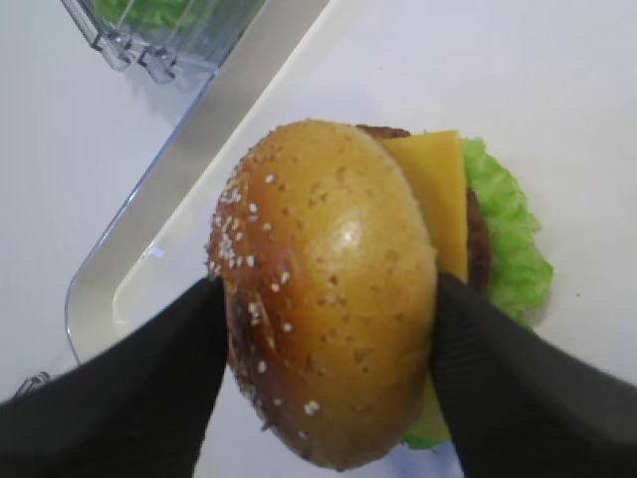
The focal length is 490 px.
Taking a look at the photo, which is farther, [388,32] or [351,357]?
[388,32]

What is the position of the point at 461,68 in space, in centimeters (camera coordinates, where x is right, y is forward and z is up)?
(5.5, 19.1, 5.8)

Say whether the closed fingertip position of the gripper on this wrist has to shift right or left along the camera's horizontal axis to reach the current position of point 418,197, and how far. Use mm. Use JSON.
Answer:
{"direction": "right", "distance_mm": 28}

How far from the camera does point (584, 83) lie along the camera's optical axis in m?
0.167

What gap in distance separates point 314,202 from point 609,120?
0.118 metres

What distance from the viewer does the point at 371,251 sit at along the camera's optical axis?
0.098 m

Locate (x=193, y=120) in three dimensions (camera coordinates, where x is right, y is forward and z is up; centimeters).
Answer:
(-6.2, 24.1, 4.7)

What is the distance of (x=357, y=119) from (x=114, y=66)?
10.7cm

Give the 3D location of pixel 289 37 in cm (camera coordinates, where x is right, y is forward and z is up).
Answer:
(-1.5, 23.1, 8.4)

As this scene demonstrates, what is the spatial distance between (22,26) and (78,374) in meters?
0.412

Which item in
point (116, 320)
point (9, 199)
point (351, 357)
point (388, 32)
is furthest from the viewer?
point (9, 199)

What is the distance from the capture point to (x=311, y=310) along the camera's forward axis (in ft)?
0.322

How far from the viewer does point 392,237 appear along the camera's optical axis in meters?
0.100

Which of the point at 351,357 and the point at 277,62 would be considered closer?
the point at 351,357

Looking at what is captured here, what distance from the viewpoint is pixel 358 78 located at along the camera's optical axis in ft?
0.711

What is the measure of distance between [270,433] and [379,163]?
176 millimetres

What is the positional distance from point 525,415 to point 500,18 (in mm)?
159

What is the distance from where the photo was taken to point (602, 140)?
163 mm

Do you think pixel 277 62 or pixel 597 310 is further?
pixel 277 62

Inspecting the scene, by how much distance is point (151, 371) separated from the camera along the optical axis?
0.075 meters

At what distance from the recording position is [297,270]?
10.0cm

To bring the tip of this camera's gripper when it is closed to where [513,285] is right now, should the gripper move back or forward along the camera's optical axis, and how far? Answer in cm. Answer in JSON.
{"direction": "forward", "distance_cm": 3.8}

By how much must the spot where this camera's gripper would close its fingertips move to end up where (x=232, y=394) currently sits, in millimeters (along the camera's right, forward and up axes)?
(-46, 129, -63)

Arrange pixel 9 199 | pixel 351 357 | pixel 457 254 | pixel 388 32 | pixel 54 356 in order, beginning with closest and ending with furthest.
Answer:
pixel 351 357, pixel 457 254, pixel 388 32, pixel 54 356, pixel 9 199

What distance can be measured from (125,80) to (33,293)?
177 millimetres

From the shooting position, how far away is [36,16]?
37.9 cm

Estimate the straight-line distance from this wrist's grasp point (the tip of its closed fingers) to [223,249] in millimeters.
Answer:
32
